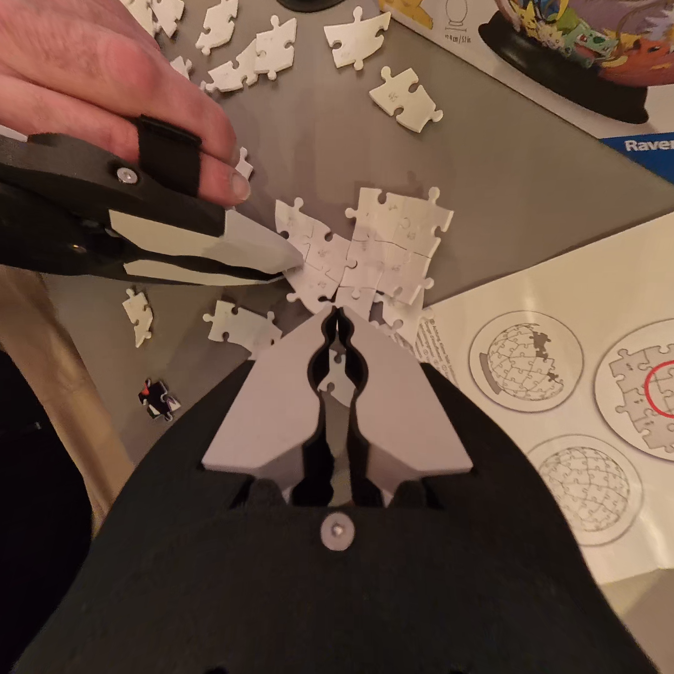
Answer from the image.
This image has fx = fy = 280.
At what distance from the camera does point (421, 119) appear?
Answer:
6.2 in
Find the real distance, not the image one, between point (421, 119) and point (323, 175).
Answer:
2.5 in
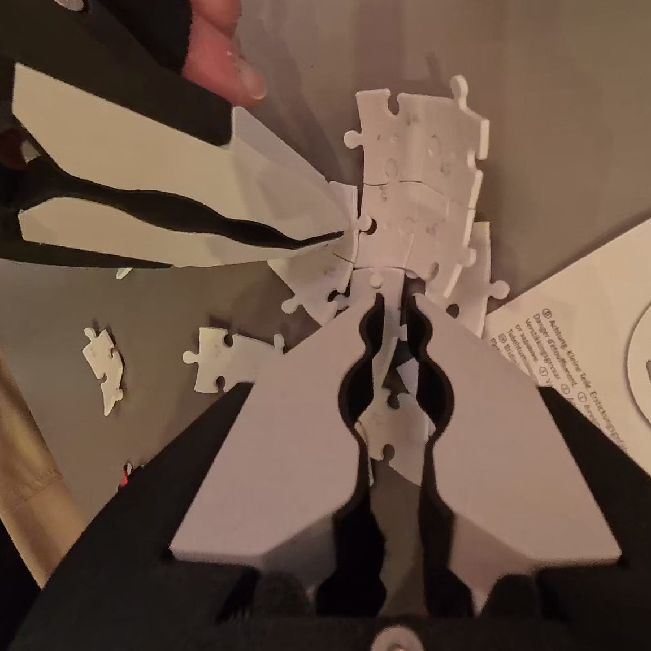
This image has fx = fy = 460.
At what distance from the camera does point (222, 72) appear?
Answer:
5.0 in
Find the real distance, not the image one, between point (208, 459) and point (100, 51).
Answer:
3.2 in
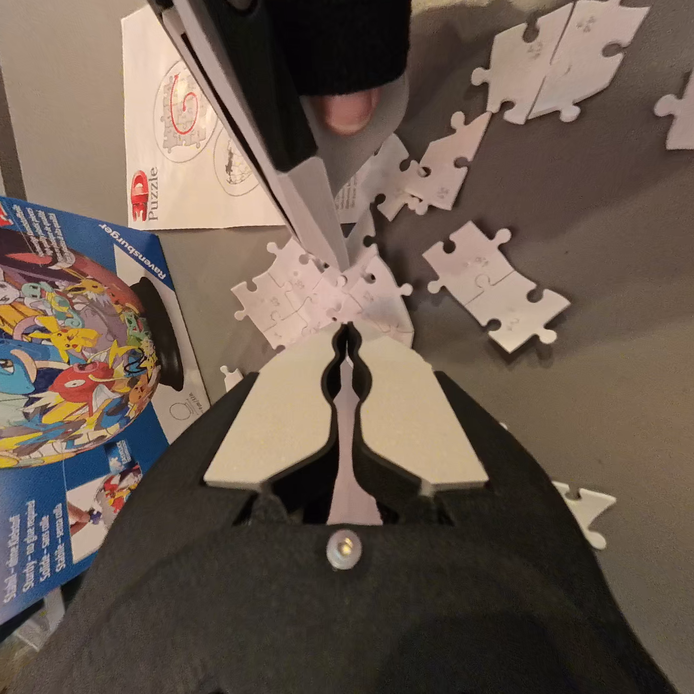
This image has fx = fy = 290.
At what distance from the camera does point (540, 484) appear?
Answer:
2.5 in
Find the real distance, not the image one, between point (692, 219) and point (407, 483).
Answer:
5.3 in
